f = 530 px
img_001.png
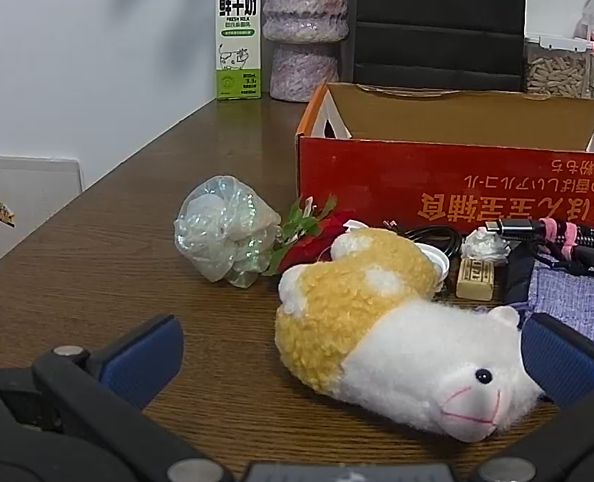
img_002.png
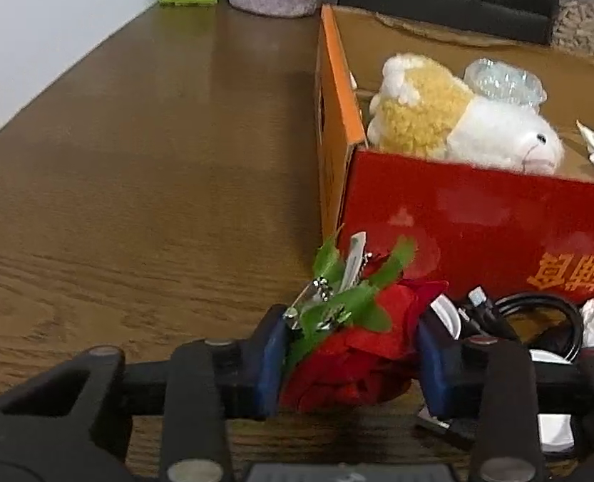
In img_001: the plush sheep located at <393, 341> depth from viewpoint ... 20 cm
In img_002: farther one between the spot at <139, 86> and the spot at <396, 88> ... The spot at <139, 86>
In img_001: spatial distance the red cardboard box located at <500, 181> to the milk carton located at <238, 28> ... 57 cm
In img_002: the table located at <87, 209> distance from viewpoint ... 26 cm
